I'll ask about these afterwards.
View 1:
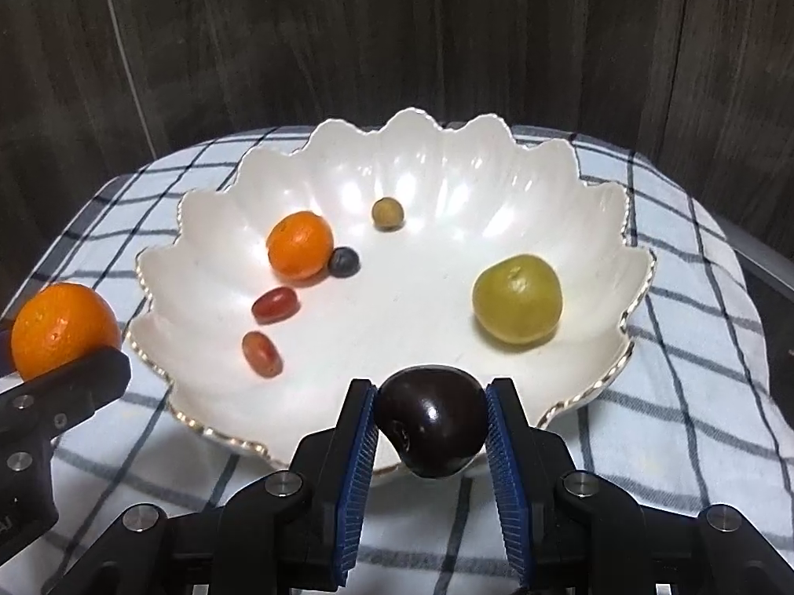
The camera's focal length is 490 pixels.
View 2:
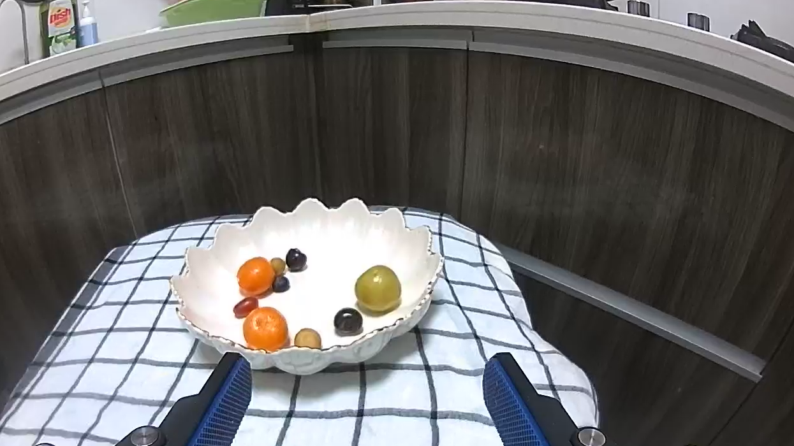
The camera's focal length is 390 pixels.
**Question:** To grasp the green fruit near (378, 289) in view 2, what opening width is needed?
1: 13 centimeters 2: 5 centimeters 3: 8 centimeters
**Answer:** 2

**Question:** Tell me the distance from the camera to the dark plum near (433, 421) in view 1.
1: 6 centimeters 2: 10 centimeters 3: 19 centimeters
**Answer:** 2

